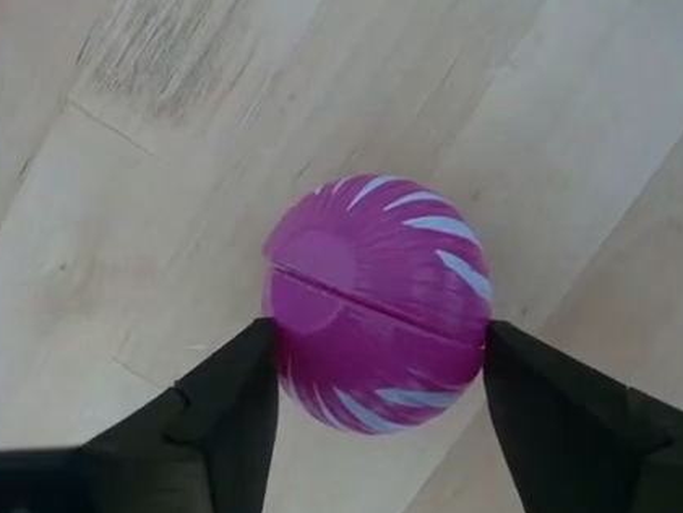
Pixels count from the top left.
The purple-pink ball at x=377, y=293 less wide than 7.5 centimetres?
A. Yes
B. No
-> A. Yes
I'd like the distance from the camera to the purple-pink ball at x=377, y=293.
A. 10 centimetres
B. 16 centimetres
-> A. 10 centimetres
